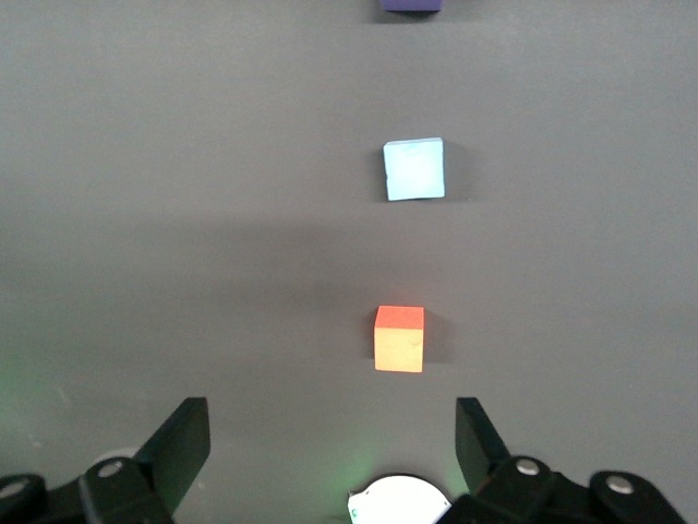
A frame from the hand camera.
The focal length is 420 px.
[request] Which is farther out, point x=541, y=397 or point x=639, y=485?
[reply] point x=541, y=397
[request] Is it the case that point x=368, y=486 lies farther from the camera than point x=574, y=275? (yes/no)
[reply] yes
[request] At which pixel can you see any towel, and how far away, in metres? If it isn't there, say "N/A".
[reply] N/A
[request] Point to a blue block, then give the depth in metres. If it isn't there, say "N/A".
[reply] x=414, y=168, 0.450 meters
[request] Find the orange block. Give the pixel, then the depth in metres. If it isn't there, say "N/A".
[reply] x=400, y=338, 0.525 meters
